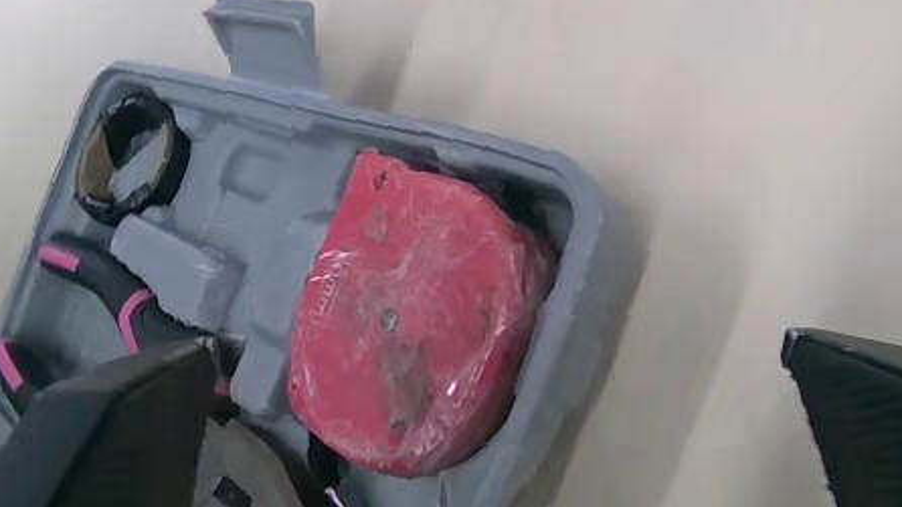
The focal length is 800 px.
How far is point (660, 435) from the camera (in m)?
0.14
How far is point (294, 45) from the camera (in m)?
0.20
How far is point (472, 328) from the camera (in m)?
0.14
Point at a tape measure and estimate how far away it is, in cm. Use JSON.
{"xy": [409, 301], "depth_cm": 14.9}
